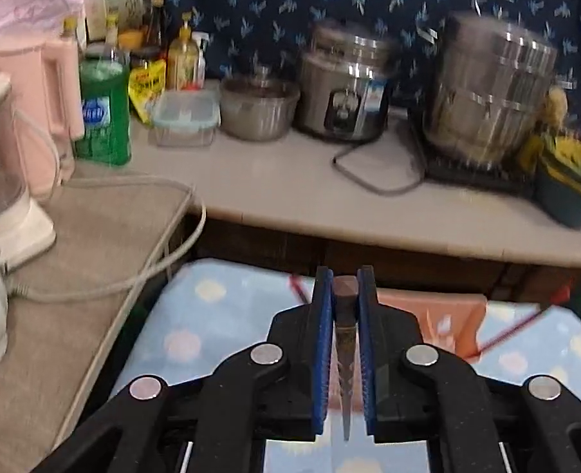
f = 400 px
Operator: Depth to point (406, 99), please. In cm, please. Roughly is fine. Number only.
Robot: 110
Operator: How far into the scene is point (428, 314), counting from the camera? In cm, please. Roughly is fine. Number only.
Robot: 41
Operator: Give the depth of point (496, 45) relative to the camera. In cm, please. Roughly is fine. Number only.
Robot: 63
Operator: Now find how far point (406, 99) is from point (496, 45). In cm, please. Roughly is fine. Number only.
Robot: 47
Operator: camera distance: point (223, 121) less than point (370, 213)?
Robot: no
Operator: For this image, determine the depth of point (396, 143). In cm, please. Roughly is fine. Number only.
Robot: 97
